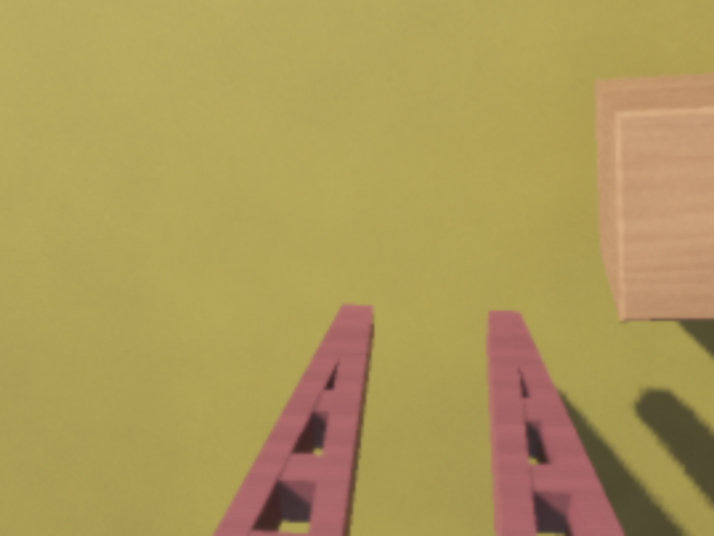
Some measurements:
[request] Distance of point <200, 62> from the lens?
[reply] ~128 mm.
[request] Point <593, 43> closer than 300 mm to the lens?
[reply] Yes.
[request] distance camera point <149, 516>
[reply] ~165 mm.
[request] Camera-to-point <502, 165> range?
[reply] ~125 mm.
[request] So how far away from us is point <574, 290> in this picture?
[reply] ~130 mm.
